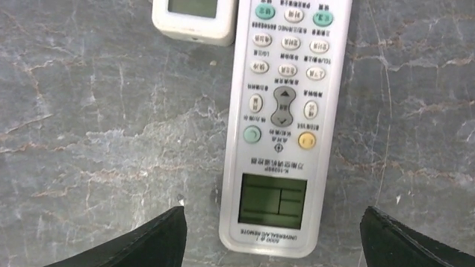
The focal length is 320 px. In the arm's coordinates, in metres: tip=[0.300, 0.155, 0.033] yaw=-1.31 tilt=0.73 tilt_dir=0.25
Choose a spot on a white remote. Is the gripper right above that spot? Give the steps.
White remote: pixel (293, 29)
Spot straight below the gripper: (273, 209)
Gap right in the image ≈ 0.008 m
Gap up in the image ≈ 0.082 m
Image right, in the arm's axes = (cos(yaw), sin(yaw)) = (cos(-1.31), sin(-1.31)) = (0.258, -0.966)
Image up, in the arm's axes = (-sin(yaw), cos(yaw)) = (0.966, 0.258)
Move = gap right × image right + gap up × image up = 0.008 × (0.258, -0.966) + 0.082 × (0.966, 0.258) = (0.081, 0.013) m
Goal = tip + move = (0.300, 0.155) + (0.081, 0.013) = (0.381, 0.168) m
Distance to move = √(0.081² + 0.013²) = 0.082 m
Lined up (within 0.02 m)? 0.082 ≥ 0.02, so no
